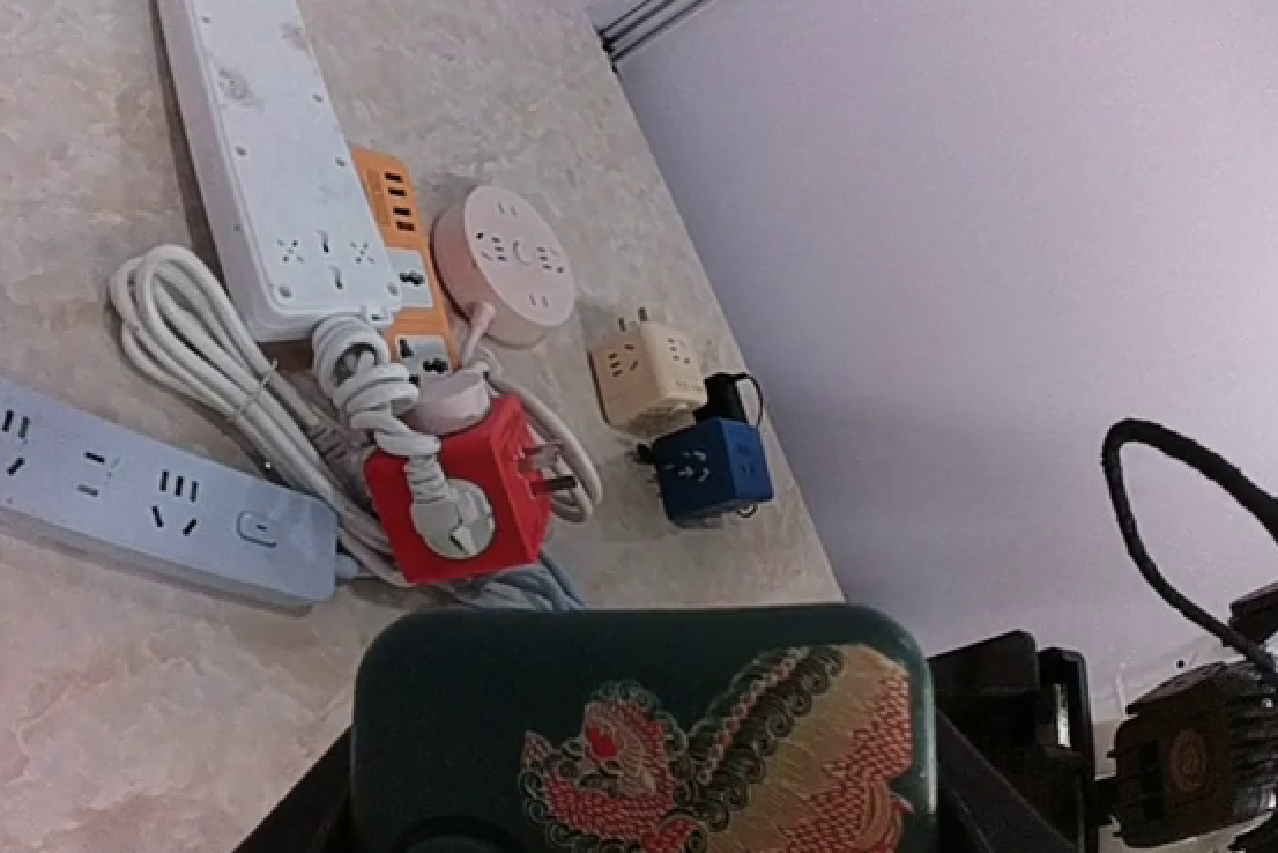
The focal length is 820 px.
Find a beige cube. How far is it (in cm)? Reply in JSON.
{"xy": [645, 368], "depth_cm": 54.4}
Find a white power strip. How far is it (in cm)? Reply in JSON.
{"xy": [10, 454], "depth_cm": 21.5}
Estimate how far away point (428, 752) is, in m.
0.067
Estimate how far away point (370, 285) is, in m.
0.357
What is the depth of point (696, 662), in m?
0.069
